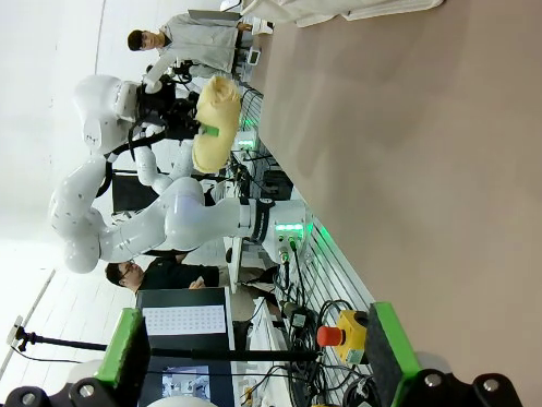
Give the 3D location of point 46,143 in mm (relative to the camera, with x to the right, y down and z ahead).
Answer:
(-2664, -731, 4166)

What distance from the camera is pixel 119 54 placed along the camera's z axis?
168.19 inches

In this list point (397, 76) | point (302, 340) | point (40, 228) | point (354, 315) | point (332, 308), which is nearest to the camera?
point (397, 76)

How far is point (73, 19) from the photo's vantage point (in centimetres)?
393.5

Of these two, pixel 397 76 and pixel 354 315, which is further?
pixel 354 315

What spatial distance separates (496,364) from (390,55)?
35.3cm

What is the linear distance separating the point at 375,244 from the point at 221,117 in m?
0.440

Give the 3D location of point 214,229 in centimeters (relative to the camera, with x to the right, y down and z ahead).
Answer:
(-15.2, 7.0, 105.7)

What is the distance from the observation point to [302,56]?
2.710ft

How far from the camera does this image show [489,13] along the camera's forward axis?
0.266 meters

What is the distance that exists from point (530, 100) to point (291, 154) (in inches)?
24.74

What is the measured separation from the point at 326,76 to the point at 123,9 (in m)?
4.482

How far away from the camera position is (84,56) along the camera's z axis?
13.448ft

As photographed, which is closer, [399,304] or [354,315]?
[399,304]

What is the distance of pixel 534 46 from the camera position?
0.720 ft

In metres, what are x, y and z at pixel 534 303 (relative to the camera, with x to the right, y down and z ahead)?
(0.169, 0.063, 0.209)

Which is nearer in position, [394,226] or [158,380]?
[394,226]

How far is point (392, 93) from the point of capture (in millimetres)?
431

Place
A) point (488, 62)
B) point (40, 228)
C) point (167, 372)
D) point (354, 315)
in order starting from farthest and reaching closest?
point (40, 228)
point (167, 372)
point (354, 315)
point (488, 62)

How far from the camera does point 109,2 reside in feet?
13.329

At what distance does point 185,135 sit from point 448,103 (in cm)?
58.9

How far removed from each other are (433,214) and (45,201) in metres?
4.896

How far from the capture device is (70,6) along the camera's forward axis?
3877 millimetres
